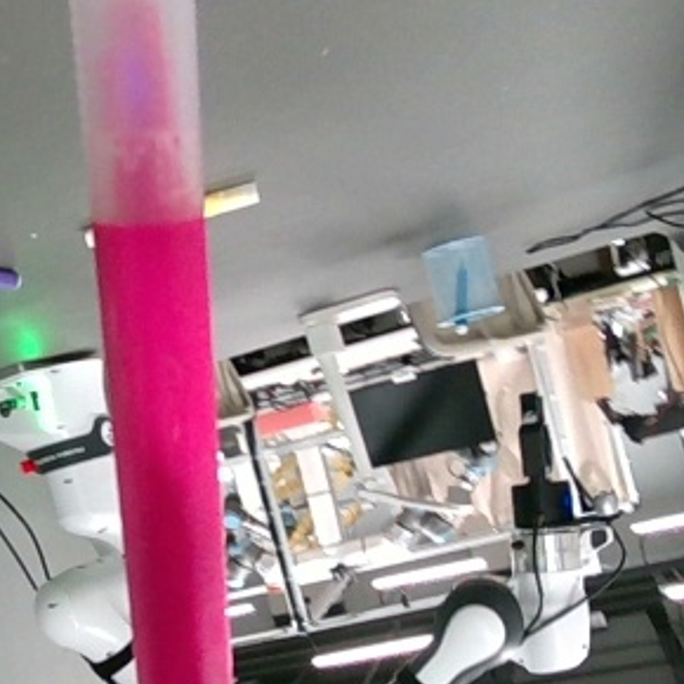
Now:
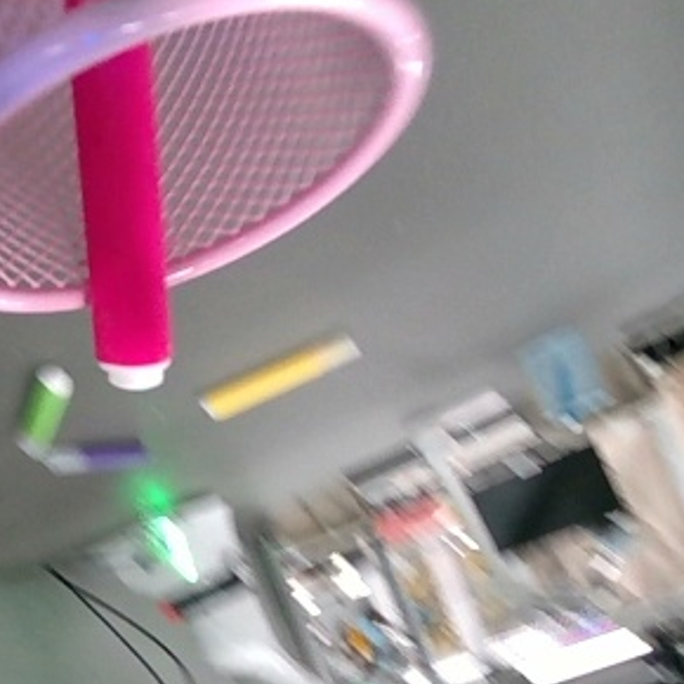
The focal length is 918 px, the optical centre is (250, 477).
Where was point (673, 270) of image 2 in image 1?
[586, 187]
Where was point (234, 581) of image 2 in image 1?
[101, 447]
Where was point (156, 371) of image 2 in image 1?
moved
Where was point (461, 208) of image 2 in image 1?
[398, 47]
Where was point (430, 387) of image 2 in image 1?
[328, 272]
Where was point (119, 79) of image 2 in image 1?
out of view
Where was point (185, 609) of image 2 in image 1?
[44, 467]
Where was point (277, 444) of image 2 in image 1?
hidden
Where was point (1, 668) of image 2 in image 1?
out of view
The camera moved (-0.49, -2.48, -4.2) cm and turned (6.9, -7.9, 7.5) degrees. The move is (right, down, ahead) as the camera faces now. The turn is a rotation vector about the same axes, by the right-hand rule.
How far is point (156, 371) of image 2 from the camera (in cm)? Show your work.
In image 1: it moved, so can't triangulate
Depth by eye ~ 18.7 cm
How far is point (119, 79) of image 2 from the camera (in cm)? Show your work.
In image 1: out of view, so can't triangulate
Depth by eye ~ 15.5 cm
